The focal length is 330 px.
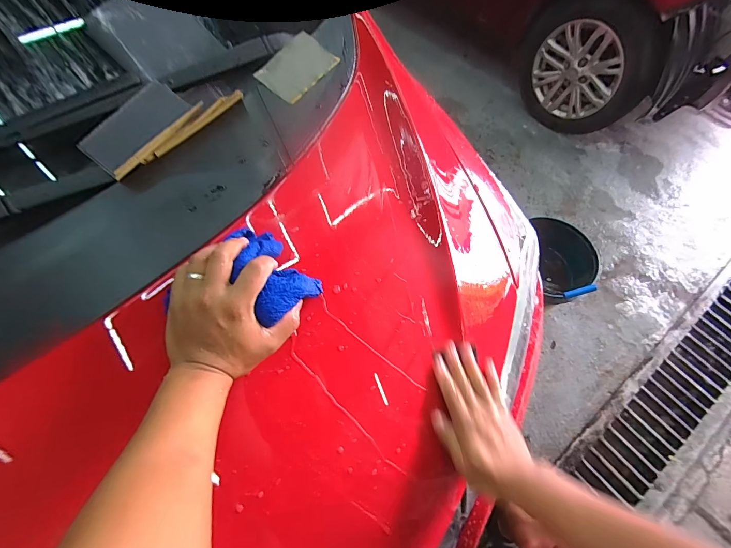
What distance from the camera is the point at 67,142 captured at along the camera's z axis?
0.437 metres

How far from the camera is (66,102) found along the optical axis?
0.468 meters

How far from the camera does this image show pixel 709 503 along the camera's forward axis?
40.21 inches

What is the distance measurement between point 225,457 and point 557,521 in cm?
35.5

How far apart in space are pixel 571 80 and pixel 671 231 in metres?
0.880

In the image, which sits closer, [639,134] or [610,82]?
[610,82]

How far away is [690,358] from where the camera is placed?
4.082 ft

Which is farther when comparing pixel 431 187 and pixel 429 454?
pixel 431 187

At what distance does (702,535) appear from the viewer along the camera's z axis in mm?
977

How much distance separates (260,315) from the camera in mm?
344

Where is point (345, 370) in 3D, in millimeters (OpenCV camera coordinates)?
(-24, 121, 406)

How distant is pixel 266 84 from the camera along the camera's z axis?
490 millimetres

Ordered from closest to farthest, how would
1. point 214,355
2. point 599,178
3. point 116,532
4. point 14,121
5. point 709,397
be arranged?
point 116,532, point 214,355, point 14,121, point 709,397, point 599,178

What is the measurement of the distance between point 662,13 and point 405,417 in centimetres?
185.8

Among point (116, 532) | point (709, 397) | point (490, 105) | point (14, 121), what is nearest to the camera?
point (116, 532)

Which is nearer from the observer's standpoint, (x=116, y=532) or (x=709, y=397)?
(x=116, y=532)

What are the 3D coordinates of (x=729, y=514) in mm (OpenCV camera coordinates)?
(1135, 753, 998)

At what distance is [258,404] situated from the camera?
373mm

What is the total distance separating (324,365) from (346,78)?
0.441 meters

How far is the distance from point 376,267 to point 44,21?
23.25 inches

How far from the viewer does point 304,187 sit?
0.451 m

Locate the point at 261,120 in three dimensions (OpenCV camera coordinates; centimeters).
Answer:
(-14.8, -21.8, 47.3)

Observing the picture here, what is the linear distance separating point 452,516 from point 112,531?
40.7 centimetres
